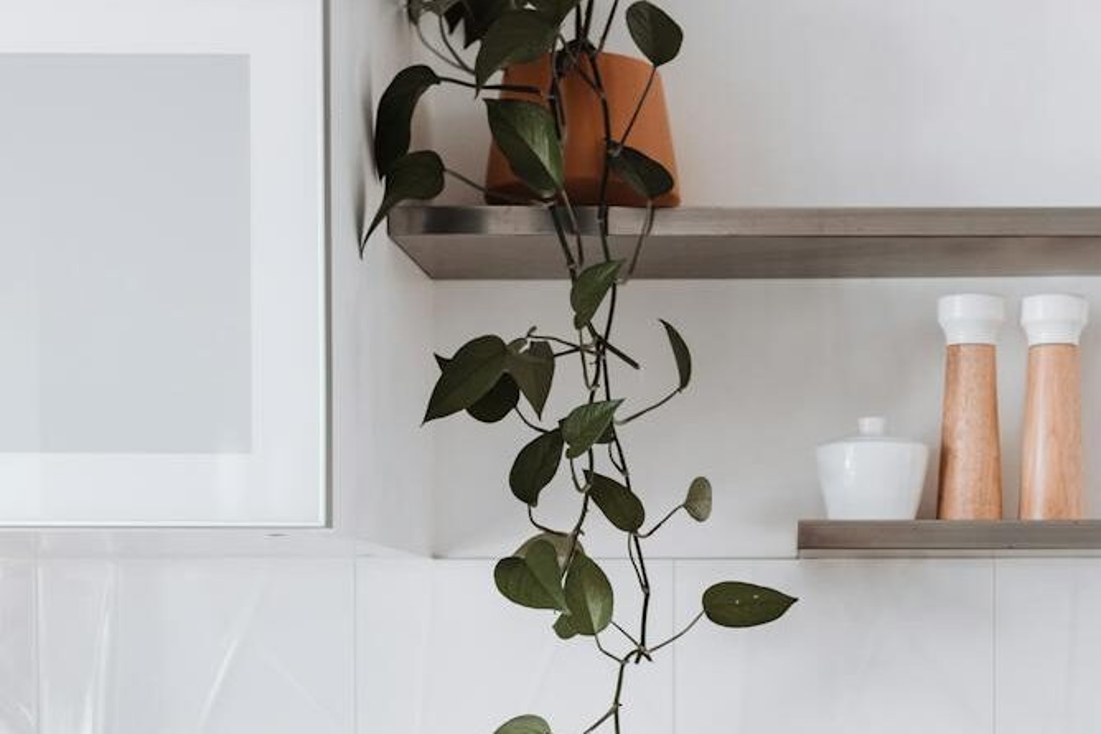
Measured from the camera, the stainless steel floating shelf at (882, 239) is 1846 millimeters away.
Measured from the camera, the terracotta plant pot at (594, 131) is 1860 millimeters away.
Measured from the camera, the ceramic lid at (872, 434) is 1898 millimeters away.
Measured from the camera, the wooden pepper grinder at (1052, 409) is 1905 millimeters away.
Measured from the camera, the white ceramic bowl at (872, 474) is 1870 millimeters away.
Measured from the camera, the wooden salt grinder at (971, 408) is 1908 millimeters away.
